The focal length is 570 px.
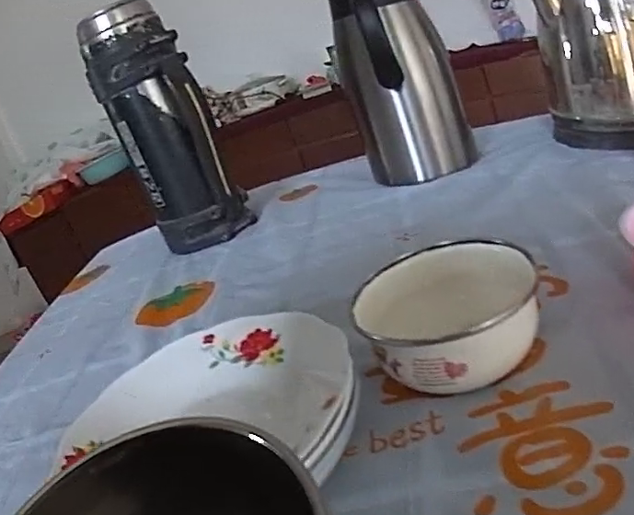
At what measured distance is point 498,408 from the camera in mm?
264

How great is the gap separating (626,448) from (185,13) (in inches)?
111.07

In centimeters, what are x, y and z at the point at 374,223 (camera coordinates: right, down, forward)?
(5.7, -3.5, 56.5)

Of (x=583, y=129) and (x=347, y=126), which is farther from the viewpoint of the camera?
(x=347, y=126)

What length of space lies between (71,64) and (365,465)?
3.058m

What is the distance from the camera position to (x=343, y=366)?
0.886 ft

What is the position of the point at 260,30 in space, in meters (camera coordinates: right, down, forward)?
(-0.261, -1.119, 2.580)

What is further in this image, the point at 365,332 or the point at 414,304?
the point at 414,304

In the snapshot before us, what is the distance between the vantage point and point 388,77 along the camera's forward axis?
0.566 metres

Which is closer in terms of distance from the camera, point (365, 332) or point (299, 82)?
point (365, 332)

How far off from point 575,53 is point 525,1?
213.2cm

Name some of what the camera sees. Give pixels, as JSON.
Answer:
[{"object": "white enamel bowl", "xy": [450, 320]}]

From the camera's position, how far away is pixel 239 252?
63.2 cm

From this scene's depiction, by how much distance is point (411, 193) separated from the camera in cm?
61.3

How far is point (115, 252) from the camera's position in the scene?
35.05 inches

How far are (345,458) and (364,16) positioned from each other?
1.442 feet

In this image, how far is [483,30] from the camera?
7.990 feet

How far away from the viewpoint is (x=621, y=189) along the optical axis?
464mm
